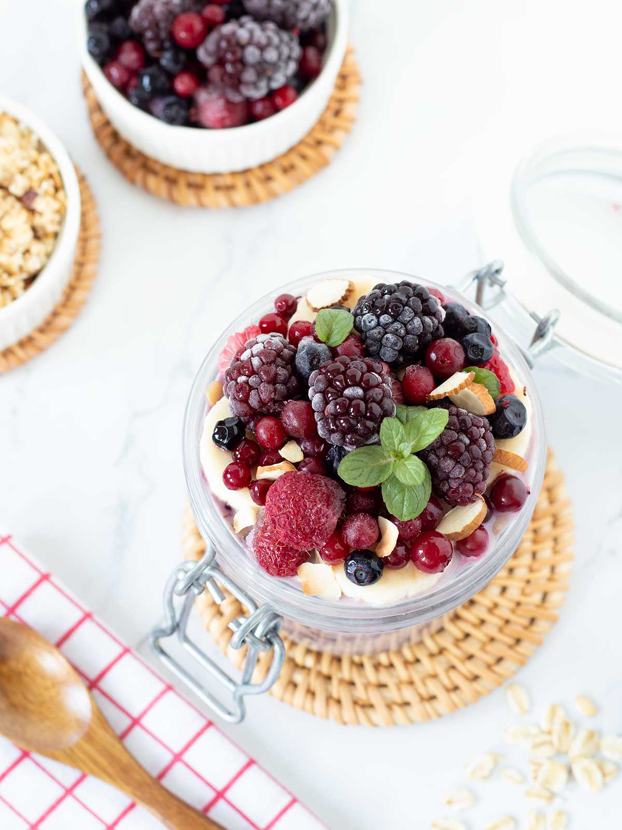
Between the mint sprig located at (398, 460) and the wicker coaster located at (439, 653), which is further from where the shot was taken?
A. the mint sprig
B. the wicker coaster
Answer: B
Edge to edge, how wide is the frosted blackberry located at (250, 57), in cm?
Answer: 2.5 centimeters
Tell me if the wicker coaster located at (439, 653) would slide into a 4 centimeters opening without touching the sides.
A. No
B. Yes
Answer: A
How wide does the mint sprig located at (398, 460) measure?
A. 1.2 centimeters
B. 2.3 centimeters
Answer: B
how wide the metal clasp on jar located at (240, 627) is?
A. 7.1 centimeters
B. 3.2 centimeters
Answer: B
